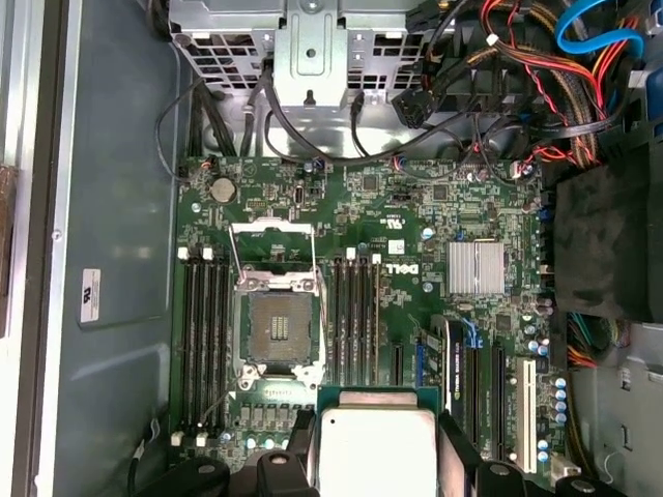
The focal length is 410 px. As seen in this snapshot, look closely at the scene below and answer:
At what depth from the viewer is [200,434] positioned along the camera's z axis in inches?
12.63

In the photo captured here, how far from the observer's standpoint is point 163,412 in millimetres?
332

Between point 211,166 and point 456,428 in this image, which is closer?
point 456,428

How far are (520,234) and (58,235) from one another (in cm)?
32.1

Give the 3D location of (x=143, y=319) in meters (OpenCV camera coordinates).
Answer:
(-0.135, 0.046, 0.297)

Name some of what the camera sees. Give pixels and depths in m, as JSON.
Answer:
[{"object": "cpu cover", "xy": [271, 242], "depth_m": 0.343}, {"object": "green motherboard", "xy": [414, 206], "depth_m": 0.341}, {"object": "small finned heat sink", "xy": [474, 266], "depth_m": 0.329}]

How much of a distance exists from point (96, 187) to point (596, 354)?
339 mm

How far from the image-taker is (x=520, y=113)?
12.36 inches

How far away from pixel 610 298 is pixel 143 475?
339 mm

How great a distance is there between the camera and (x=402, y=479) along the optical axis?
0.459 feet

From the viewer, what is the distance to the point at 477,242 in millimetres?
331

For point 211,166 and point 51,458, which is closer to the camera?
point 51,458

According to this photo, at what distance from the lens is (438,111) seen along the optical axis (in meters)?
0.29

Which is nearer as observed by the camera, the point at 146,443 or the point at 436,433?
the point at 436,433

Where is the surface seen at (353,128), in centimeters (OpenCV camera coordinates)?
(2.1, -11.0, 35.4)

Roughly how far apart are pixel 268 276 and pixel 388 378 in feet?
0.42

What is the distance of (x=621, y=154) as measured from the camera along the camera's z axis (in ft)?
0.87

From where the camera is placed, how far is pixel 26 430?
7.43 inches
